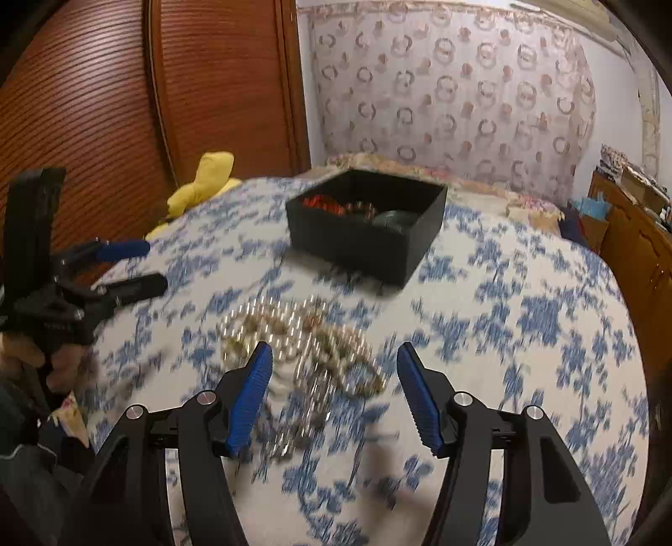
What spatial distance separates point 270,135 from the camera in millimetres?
1097

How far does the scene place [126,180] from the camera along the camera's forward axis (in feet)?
1.954

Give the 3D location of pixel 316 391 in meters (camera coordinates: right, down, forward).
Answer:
(-0.012, 0.069, 0.156)

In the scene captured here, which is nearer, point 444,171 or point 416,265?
point 416,265

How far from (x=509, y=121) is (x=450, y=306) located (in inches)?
78.91

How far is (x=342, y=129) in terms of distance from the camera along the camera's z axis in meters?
1.979

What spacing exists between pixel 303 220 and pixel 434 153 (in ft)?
6.516

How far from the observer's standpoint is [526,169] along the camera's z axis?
1429 millimetres

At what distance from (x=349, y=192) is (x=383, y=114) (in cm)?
192.4

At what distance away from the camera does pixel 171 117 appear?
623mm

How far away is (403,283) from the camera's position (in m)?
0.216

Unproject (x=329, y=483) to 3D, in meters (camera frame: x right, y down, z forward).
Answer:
(-0.003, 0.110, 0.111)

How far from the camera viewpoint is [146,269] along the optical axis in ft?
0.926

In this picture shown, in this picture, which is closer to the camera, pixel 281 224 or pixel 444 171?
pixel 281 224

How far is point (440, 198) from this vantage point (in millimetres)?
239

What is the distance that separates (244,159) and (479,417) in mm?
1205

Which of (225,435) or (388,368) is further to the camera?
(388,368)

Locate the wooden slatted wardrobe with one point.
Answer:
[126,93]
